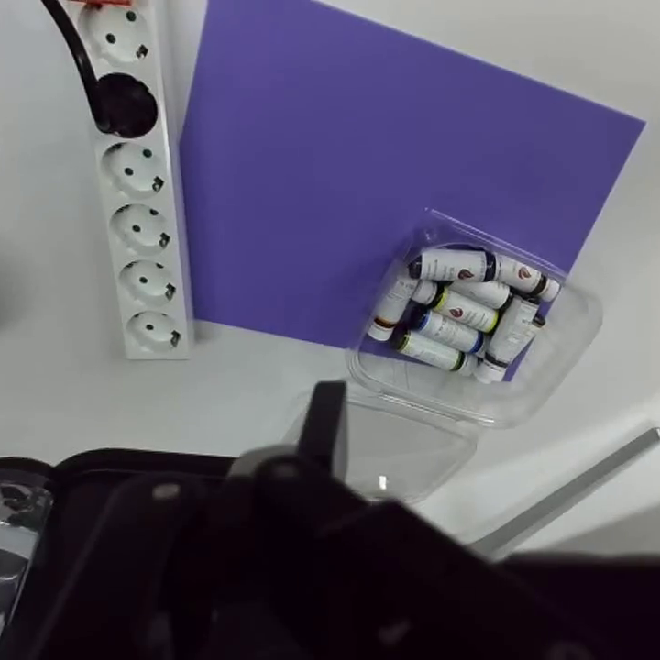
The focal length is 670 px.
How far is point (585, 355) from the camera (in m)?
0.646
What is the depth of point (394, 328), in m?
0.550
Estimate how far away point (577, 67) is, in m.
0.490
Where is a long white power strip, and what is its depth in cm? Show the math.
Location: (122, 30)
Edges: (99, 184), (179, 170)
Apparent size = sqrt((179 - 99)**2 + (184 - 170)**2) = 81 px
Actual size ~ 5.2 cm
Distance from the camera = focal length * actual size / apparent size = 670 * 5.2 / 81 = 43.0 cm
